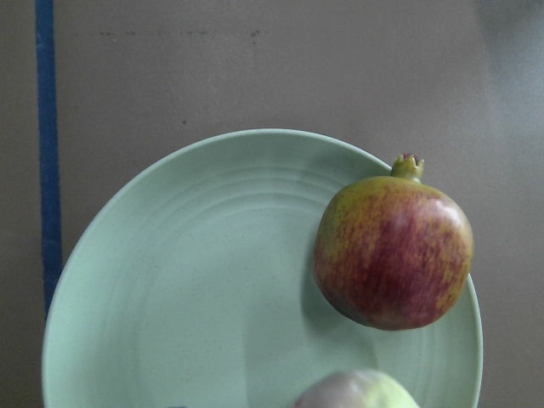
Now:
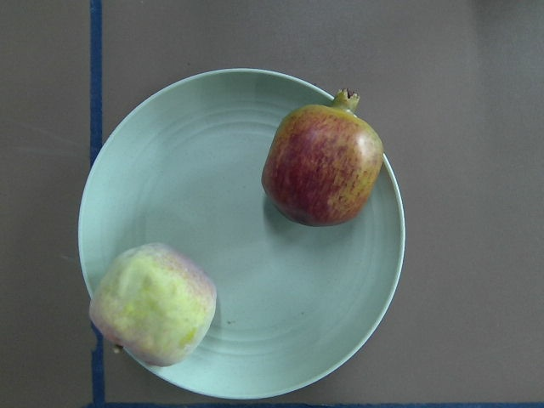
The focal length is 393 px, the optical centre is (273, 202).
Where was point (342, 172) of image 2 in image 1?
[451, 264]
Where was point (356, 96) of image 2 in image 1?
[423, 162]
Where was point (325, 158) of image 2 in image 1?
[430, 249]
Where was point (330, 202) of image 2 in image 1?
[438, 305]
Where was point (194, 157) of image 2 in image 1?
[203, 243]
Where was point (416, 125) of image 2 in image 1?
[457, 188]
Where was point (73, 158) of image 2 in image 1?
[14, 256]
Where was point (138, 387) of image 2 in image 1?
out of view
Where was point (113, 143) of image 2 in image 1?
[92, 235]
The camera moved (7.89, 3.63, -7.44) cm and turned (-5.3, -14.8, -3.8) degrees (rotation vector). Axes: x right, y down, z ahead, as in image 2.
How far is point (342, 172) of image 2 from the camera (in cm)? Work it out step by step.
Match in image 1: (451, 264)
Lens distortion: small
Corrected for the turn = (451, 264) rotated by (5.3, 14.8, 3.8) degrees = (585, 252)
Shift in x = 585 - 342 = 243 px
Pixels from centre = 585 - 273 = 312 px
Depth = (focal length × move right - pixels from centre × move ahead) / shift = (393 × 7.89 - 312 × (-7.44)) / 243 = (3100.77 - (-2321.28)) / 243 = 5422.05 / 243 = 22.3 cm
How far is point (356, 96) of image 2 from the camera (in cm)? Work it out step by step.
Match in image 1: (423, 162)
Lens distortion: small
Corrected for the turn = (423, 162) rotated by (5.3, 14.8, 3.8) degrees = (563, 131)
Shift in x = 563 - 356 = 207 px
Pixels from centre = 563 - 273 = 290 px
Depth = (focal length × move right - pixels from centre × move ahead) / shift = (393 × 7.89 - 290 × (-7.44)) / 207 = (3100.77 - (-2157.6)) / 207 = 5258.37 / 207 = 25.4 cm
